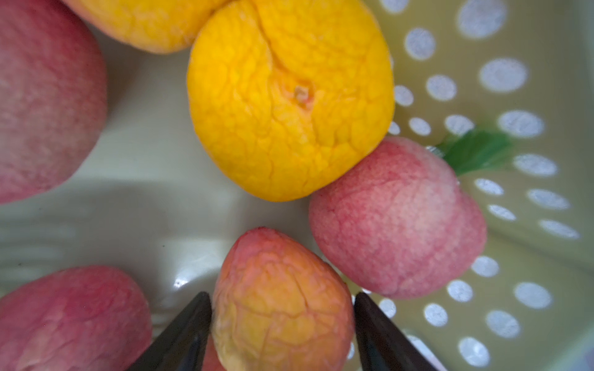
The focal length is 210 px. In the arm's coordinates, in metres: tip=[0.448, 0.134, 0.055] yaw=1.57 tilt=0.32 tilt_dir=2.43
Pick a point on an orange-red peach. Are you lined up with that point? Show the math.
Orange-red peach: pixel (282, 275)
Spot straight below the gripper: (285, 304)
Offset right in the picture ~ -0.004 m
Offset up in the picture ~ 0.021 m
Picture right, in the arm's axes = (cos(yaw), sin(yaw)) = (cos(1.57), sin(1.57)) = (0.001, 1.000)
Picture up, in the arm's axes = (-sin(yaw), cos(yaw)) = (-1.000, 0.001)
Move = offset right * picture right + offset up * picture up = -0.004 * (0.001, 1.000) + 0.021 * (-1.000, 0.001) = (-0.021, -0.004) m
Goal = tip + move = (0.448, 0.134) + (-0.021, -0.004) = (0.427, 0.130) m
Length of the move = sqrt((-0.021)**2 + (-0.004)**2) = 0.021 m
Lined up (within 0.02 m)? 0.021 >= 0.02, so no
